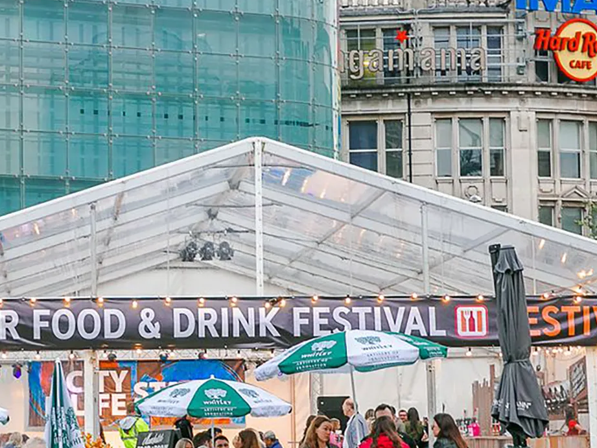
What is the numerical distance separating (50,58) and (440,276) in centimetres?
1988

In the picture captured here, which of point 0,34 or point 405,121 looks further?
point 405,121

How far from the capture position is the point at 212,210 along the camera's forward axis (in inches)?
985

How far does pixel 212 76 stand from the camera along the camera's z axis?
140ft

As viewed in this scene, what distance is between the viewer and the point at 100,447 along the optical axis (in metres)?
21.0

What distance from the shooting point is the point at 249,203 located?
24335 mm

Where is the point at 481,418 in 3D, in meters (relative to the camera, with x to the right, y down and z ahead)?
(3.25, 3.46, 28.41)

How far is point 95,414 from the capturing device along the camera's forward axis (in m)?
22.4

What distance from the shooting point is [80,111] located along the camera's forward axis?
137 ft

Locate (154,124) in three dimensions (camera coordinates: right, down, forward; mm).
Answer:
(-3803, -2621, 42021)

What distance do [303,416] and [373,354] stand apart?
12246 mm

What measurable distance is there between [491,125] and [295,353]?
3295 cm

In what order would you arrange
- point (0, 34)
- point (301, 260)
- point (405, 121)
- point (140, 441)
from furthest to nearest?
1. point (405, 121)
2. point (0, 34)
3. point (301, 260)
4. point (140, 441)

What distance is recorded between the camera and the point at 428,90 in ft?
163

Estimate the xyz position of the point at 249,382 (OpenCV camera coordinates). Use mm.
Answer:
(-884, 2848, 28530)

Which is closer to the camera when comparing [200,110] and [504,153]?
[200,110]

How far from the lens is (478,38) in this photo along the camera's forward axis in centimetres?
5038

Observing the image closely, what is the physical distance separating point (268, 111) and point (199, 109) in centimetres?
198

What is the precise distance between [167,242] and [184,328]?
18.1 feet

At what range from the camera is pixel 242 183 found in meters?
23.6

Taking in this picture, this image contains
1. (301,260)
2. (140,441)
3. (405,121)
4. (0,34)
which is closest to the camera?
(140,441)

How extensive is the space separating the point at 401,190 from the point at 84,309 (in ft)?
16.1

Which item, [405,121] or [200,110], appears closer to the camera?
[200,110]
